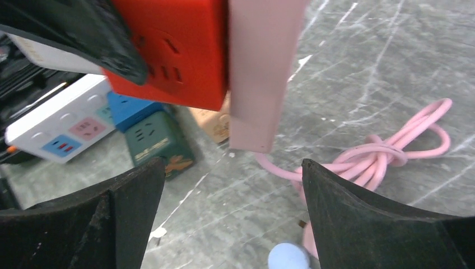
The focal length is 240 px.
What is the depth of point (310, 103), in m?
0.31
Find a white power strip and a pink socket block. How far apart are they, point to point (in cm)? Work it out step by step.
White power strip: pixel (68, 123), depth ≈ 31.4 cm
Pink socket block: pixel (88, 128), depth ≈ 33.4 cm
Gap in the image plane ≈ 1.5 cm
Depth gap = 33.4 - 31.4 = 2.0 cm
Distance = sqrt(gap in the image plane^2 + depth gap^2) = sqrt(1.5^2 + 2.0^2) = 2.5 cm
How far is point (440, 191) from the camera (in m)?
0.24
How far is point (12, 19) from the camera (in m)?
0.09
